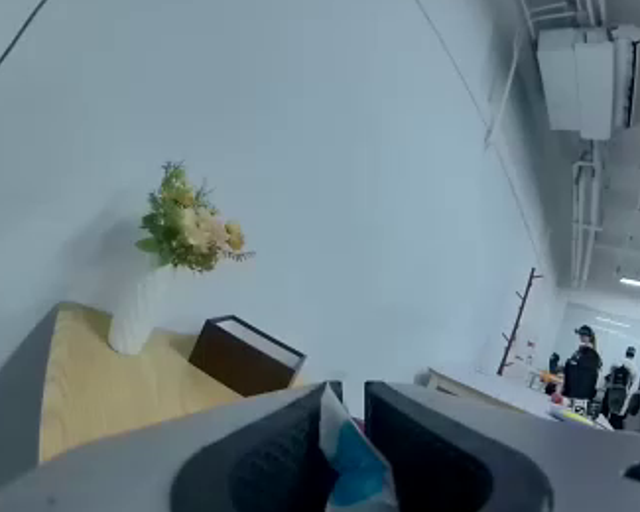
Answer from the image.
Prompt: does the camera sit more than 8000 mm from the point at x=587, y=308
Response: No.

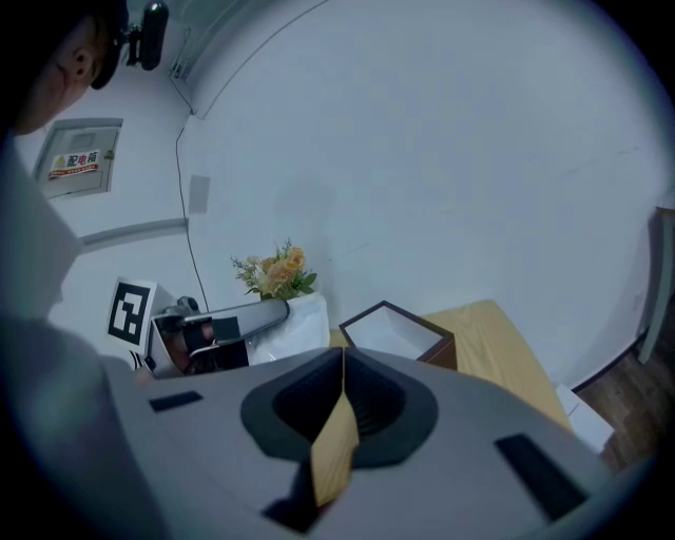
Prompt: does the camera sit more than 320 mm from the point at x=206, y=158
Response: Yes.

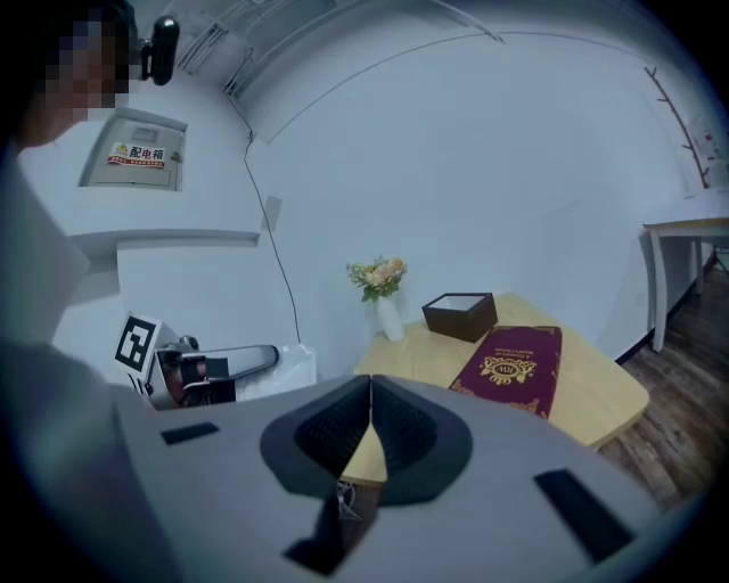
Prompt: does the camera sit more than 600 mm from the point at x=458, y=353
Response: No.

